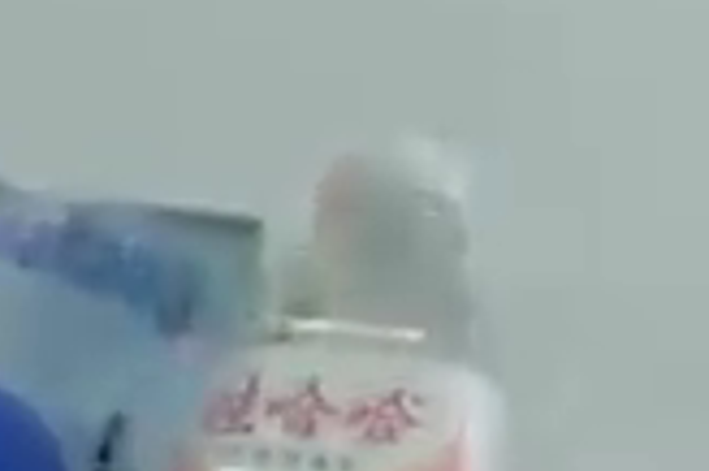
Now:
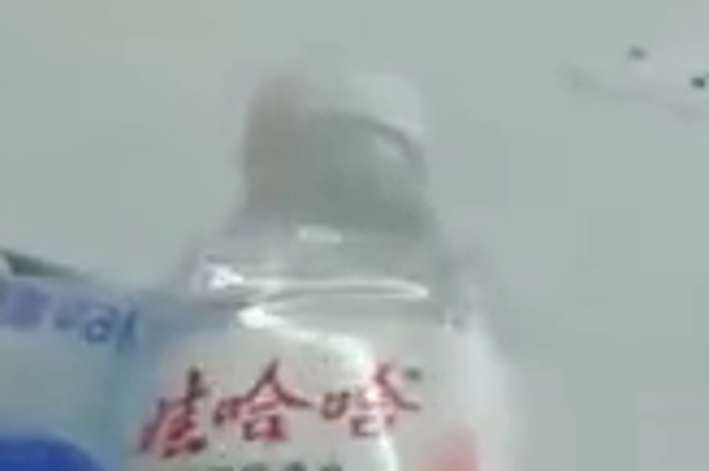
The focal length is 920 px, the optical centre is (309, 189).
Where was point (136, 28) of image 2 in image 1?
out of view
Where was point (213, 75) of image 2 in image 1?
out of view
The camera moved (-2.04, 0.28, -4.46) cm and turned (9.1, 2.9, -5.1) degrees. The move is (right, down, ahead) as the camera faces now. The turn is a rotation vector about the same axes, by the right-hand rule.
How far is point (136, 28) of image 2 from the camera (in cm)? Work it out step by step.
Match in image 1: out of view, so can't triangulate
Depth: about 44.7 cm
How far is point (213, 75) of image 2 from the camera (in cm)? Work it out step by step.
Match in image 1: out of view, so can't triangulate
Depth: about 40.4 cm
